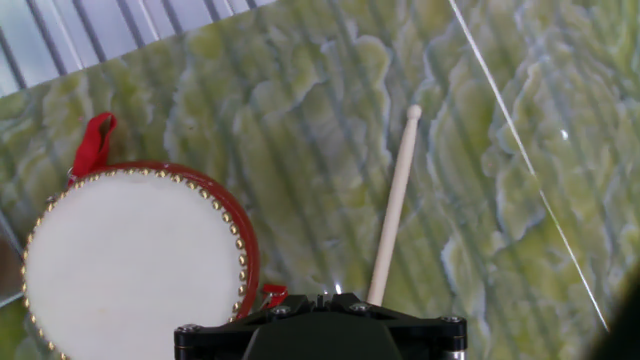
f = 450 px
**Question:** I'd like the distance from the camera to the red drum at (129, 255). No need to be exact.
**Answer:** The depth is 34 cm.

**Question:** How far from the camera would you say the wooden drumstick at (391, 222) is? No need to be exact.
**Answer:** The camera is 47 cm from the wooden drumstick at (391, 222).

